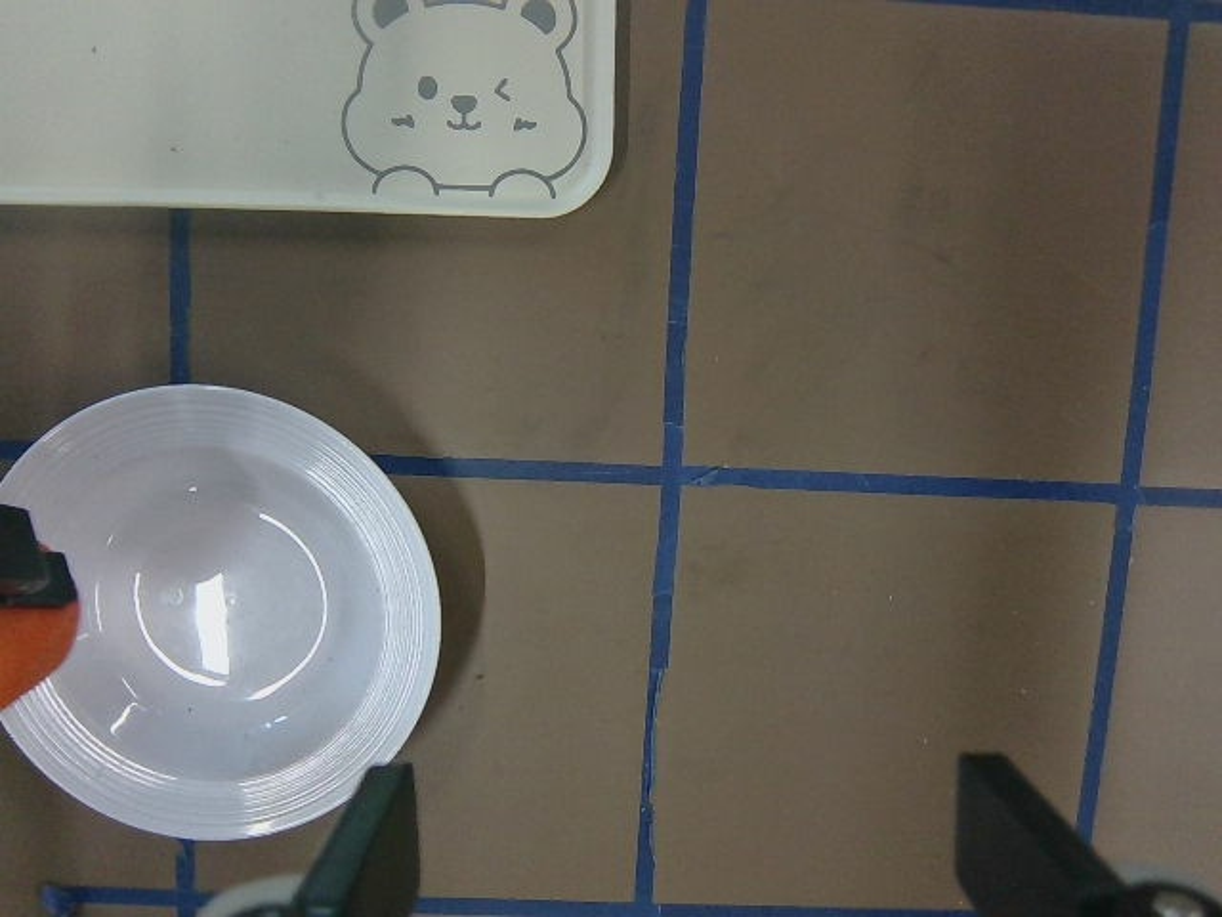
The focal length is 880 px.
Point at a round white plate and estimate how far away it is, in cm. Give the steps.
Position in the image: (252, 663)
Edges: (219, 388), (219, 837)
Size in pixels = 837 - 388 = 449 px
Physical size ≈ 22.5 cm
Depth = focal length × physical size / size in pixels = 880 × 22.5 / 449 = 44.1 cm
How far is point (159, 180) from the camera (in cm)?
42.3
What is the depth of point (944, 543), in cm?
46.0
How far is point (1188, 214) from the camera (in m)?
0.442
